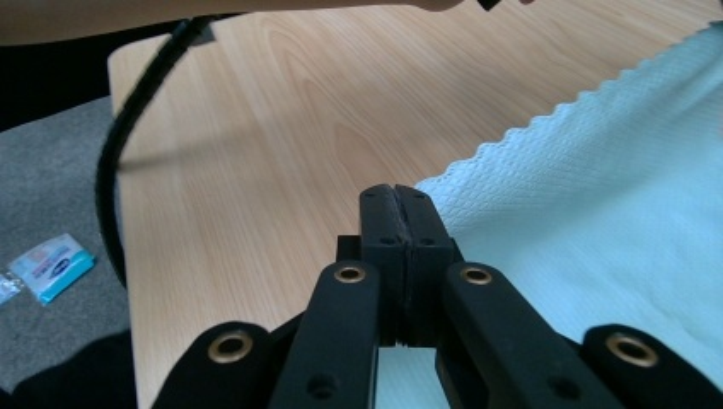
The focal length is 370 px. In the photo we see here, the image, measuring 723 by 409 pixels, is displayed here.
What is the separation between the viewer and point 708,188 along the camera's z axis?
199 mm

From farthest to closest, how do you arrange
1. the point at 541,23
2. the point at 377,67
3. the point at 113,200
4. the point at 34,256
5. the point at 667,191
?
the point at 34,256, the point at 541,23, the point at 377,67, the point at 113,200, the point at 667,191

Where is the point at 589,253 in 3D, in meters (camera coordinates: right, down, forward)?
(0.112, 0.024, 0.182)

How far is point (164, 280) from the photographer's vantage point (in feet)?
0.598

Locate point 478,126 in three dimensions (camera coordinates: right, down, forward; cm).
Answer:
(7.7, -5.1, 24.2)

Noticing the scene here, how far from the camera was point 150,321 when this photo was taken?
170mm

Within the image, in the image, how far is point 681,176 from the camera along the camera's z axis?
0.670 feet

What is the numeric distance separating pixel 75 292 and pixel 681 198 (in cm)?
109.8

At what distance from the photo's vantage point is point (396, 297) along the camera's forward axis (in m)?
0.080

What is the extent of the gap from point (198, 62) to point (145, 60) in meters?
0.043

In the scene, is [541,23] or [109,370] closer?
[109,370]

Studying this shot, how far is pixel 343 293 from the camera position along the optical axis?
2.62 inches

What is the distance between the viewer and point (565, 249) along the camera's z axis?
0.601 ft

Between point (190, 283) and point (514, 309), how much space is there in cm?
16.2

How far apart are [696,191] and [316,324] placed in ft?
0.772

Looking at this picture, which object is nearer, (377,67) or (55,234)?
(377,67)

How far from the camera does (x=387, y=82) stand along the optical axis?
0.907 feet
